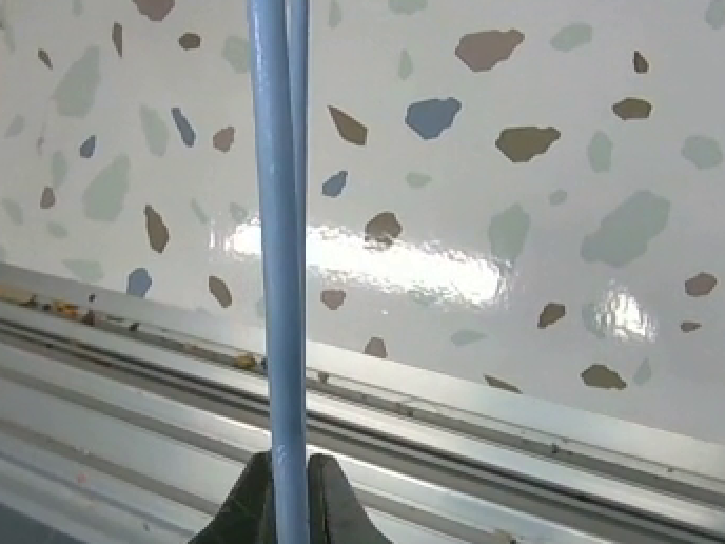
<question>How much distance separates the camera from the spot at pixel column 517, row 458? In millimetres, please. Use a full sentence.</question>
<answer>The distance from the camera to the spot at pixel column 517, row 458 is 281 millimeters.</answer>
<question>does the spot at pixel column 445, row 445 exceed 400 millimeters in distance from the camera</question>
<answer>no</answer>
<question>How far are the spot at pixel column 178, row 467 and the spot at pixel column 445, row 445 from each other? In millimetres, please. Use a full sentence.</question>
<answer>From the spot at pixel column 178, row 467 to the spot at pixel column 445, row 445 it is 126 millimeters.</answer>
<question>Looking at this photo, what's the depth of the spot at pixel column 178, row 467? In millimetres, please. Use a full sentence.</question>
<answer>From where the picture was taken, the spot at pixel column 178, row 467 is about 349 millimeters away.</answer>
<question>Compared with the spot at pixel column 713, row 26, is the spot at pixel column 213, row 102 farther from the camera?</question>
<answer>yes</answer>
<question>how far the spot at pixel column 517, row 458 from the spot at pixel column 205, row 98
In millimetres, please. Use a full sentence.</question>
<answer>The direct distance between the spot at pixel column 517, row 458 and the spot at pixel column 205, row 98 works out to 174 millimeters.</answer>
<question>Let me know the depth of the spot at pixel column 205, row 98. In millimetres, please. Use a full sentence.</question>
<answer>The spot at pixel column 205, row 98 is at a depth of 317 millimeters.</answer>
